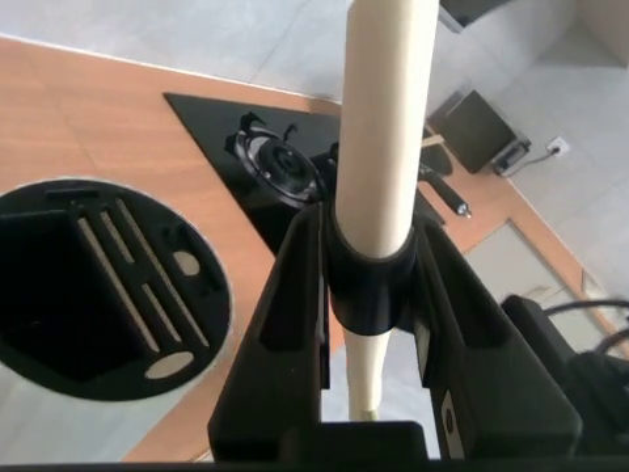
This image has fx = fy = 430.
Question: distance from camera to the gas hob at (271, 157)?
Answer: approximately 74.9 cm

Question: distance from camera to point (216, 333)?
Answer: approximately 23.6 cm

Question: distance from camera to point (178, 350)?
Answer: approximately 21.5 cm

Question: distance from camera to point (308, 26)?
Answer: approximately 90.7 cm

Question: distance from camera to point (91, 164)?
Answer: approximately 50.9 cm

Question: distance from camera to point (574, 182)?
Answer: approximately 173.5 cm

